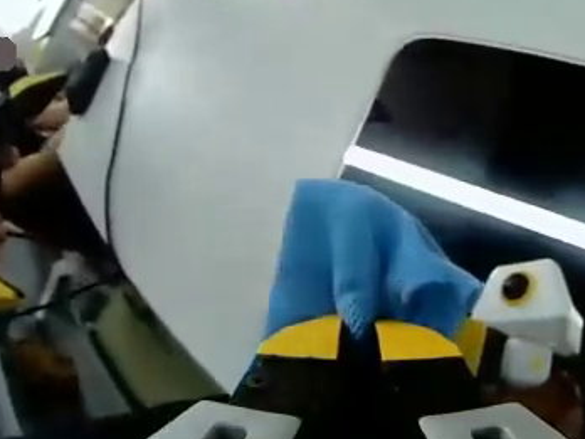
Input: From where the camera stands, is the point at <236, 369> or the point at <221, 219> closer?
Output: the point at <236, 369>
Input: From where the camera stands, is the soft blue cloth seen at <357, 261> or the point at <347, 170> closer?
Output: the soft blue cloth seen at <357, 261>
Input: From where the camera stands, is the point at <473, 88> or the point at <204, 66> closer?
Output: the point at <473, 88>
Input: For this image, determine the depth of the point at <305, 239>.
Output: 13.2 centimeters
